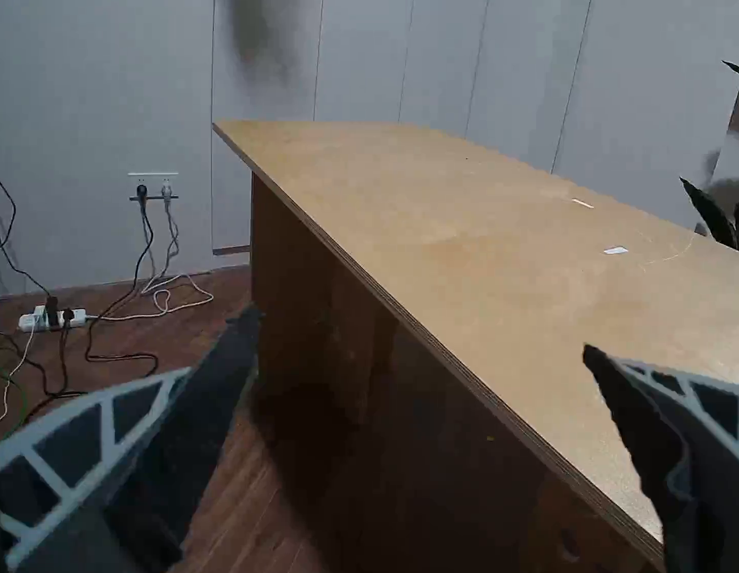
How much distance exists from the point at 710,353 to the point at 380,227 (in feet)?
1.33

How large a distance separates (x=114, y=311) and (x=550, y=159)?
190.0cm

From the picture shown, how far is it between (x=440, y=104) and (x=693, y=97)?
3.694 feet

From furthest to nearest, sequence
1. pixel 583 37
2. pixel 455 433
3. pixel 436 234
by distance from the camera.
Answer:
pixel 583 37, pixel 455 433, pixel 436 234

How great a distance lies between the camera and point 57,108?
1.57m

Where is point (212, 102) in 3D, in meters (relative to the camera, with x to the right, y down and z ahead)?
(-0.591, -0.663, 1.798)

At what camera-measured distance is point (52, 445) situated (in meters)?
0.07

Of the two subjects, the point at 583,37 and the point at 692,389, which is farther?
the point at 583,37

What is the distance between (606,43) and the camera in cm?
181.2

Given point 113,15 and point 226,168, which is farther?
point 226,168

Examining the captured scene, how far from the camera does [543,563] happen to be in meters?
0.79

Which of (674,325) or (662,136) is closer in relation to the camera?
(674,325)

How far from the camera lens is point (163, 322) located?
1784 mm

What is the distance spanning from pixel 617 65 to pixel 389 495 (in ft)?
5.85

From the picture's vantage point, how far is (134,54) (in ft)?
5.24

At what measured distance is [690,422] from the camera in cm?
7.4

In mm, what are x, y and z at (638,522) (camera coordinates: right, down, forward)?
(153, 141, 272)

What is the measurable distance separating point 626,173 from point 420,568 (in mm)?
1611

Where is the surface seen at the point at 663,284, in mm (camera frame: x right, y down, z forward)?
(357, 4, 565)

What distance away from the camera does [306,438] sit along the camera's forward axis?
134.3 centimetres

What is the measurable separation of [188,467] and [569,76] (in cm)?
230.5

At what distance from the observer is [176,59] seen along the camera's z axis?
166.6cm

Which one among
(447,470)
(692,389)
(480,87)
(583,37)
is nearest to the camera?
(692,389)
